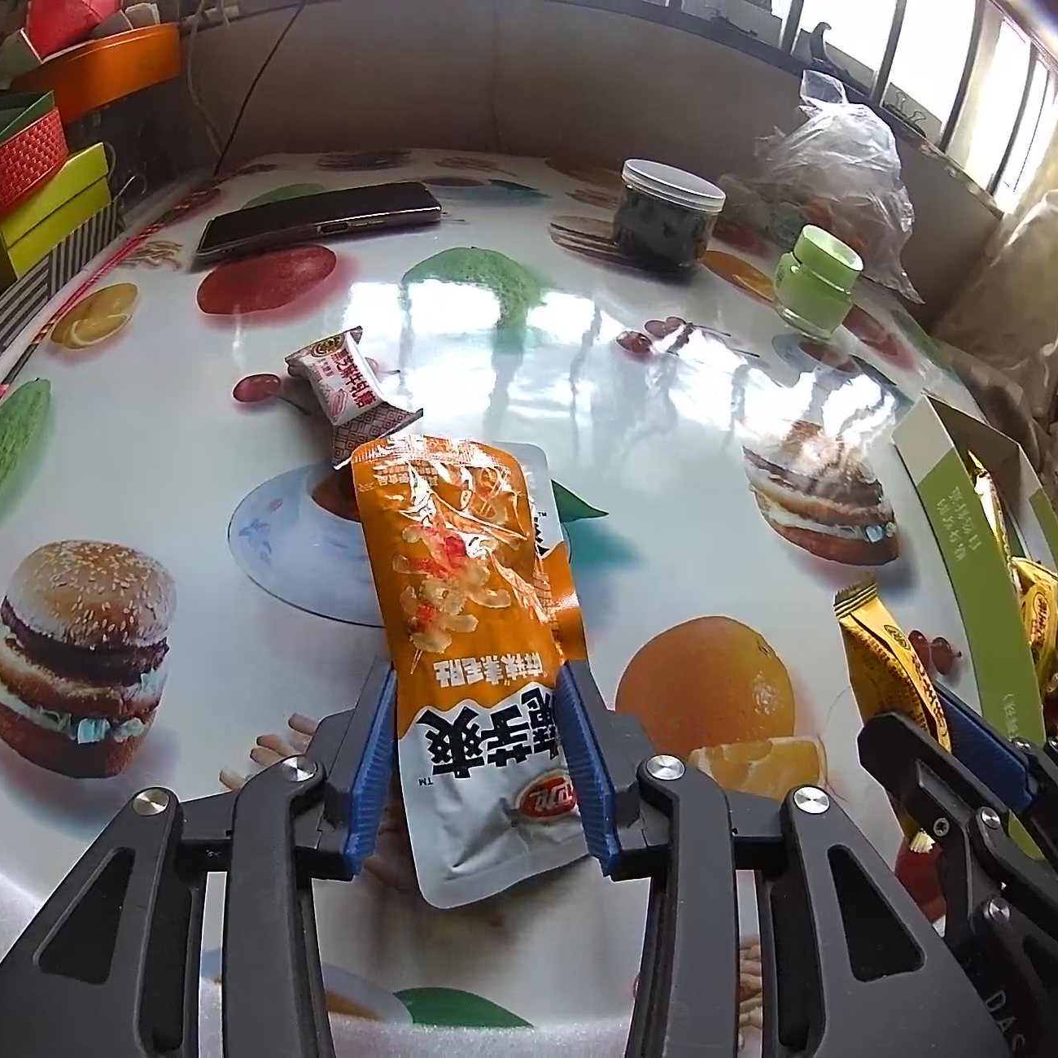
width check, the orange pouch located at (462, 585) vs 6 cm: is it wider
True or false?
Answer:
false
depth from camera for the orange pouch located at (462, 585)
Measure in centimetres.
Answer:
11.6 cm
